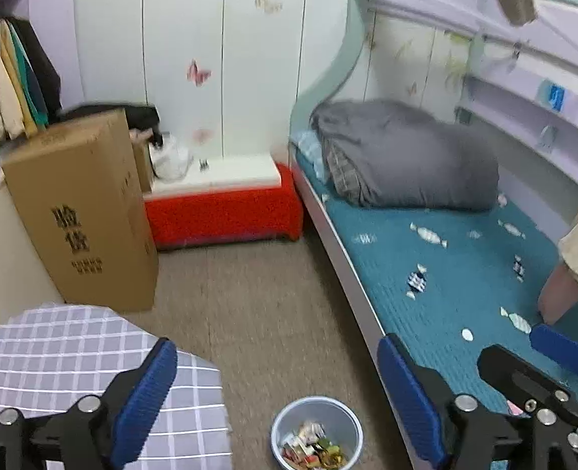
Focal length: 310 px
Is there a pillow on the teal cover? Yes, a grey pillow is lying on it.
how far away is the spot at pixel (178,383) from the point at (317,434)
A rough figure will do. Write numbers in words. sixty-seven centimetres
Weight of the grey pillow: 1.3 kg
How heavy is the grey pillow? The grey pillow weighs 1.3 kg.
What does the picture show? It shows a bedroom seen from above a gripper, with a teal-covered bed on the right, a checked cloth surface on the left and a small round container of items on the floor between them.
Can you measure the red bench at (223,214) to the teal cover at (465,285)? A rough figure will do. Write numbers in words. one hundred ten centimetres
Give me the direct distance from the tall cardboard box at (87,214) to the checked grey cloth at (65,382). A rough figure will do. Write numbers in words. seventy-eight centimetres
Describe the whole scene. This is a room with a brown floor and white panels with leaf-like decorations along the back. A bed with a patterned teal cover is on the right, and a cardboard box stands behind a checked cloth surface on the left. A low red piece with a white top is at the back, and dark and blue gripper parts show along the bottom and right edges.
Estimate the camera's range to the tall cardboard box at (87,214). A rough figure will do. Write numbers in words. ninety-four centimetres
